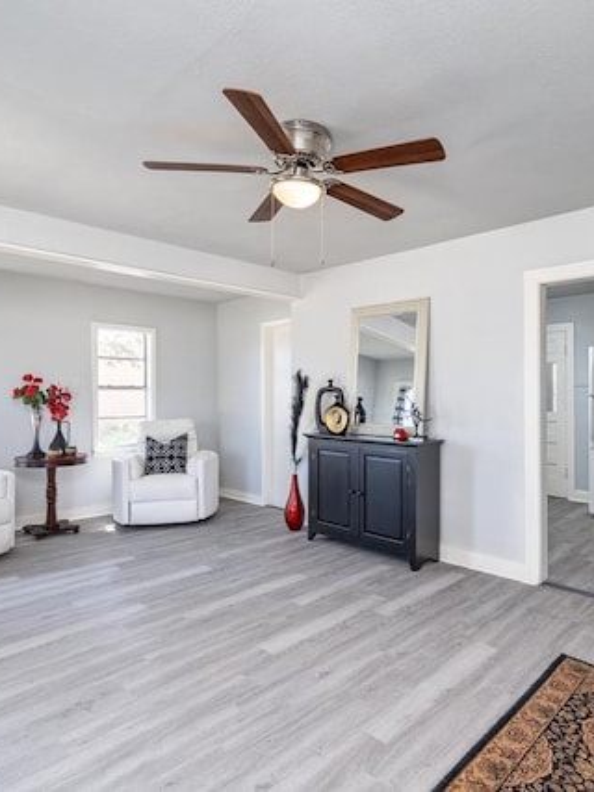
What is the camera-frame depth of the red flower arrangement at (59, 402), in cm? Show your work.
Opposite edges: (58, 384), (58, 422)
Actual size across the line of sight ≈ 38.2 cm
Size in pixels = 422 - 384 = 38 px
Focal length ≈ 520 px
Depth = focal length · actual size / size in pixels = 520 · 38.2 / 38 = 522.7 cm
